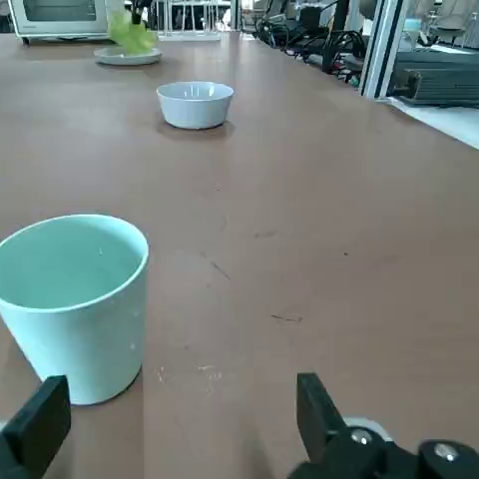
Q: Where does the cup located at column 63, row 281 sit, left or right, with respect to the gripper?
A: left
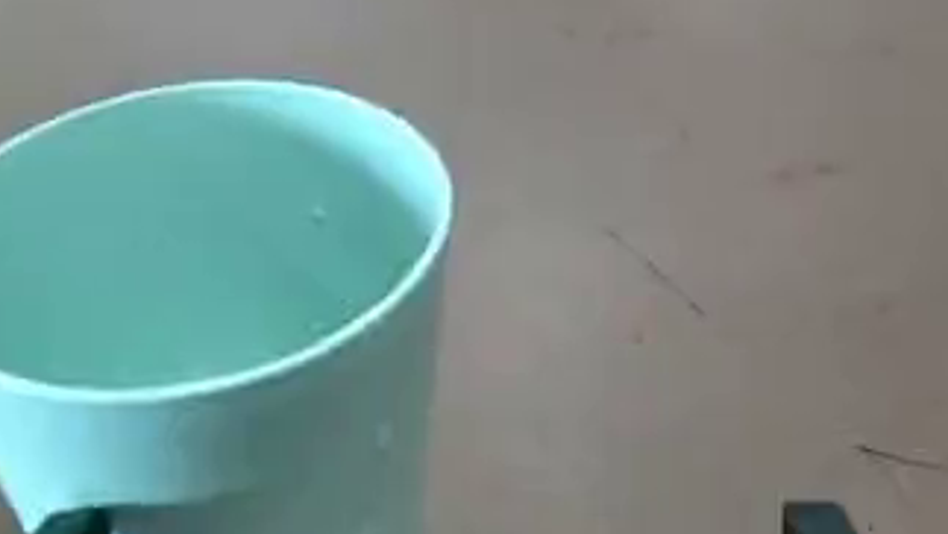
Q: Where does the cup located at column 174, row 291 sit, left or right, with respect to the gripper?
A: left
